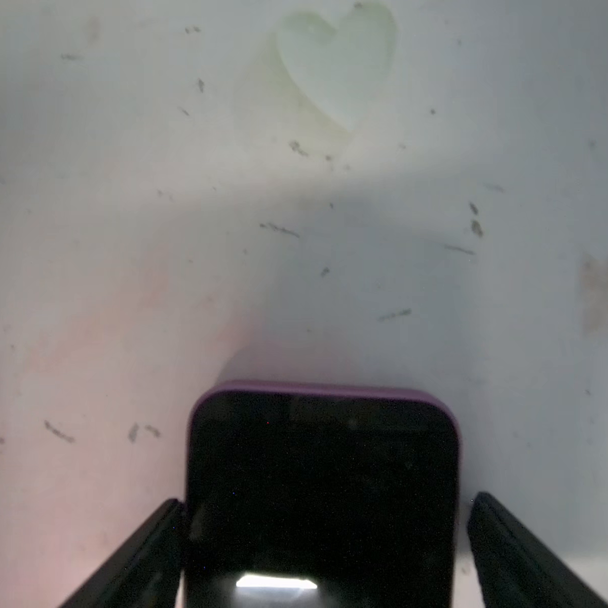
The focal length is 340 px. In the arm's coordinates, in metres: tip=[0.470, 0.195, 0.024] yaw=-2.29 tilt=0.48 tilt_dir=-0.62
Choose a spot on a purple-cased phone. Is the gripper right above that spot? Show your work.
Purple-cased phone: pixel (323, 474)
Where the gripper would land: (318, 513)
Offset right in the picture ≈ 0.002 m
Offset up in the picture ≈ 0.013 m
Picture right, in the arm's axes = (cos(yaw), sin(yaw)) = (cos(-2.29), sin(-2.29)) = (-0.659, -0.752)
Picture up, in the arm's axes = (-sin(yaw), cos(yaw)) = (0.752, -0.659)
Move = offset right × picture right + offset up × picture up = 0.002 × (-0.659, -0.752) + 0.013 × (0.752, -0.659) = (0.008, -0.010) m
New position = tip + move = (0.470, 0.195) + (0.008, -0.010) = (0.478, 0.185) m
Distance to move = √(0.008² + (-0.010)²) = 0.013 m
Lined up (within 0.02 m)? 0.013 < 0.02, so yes
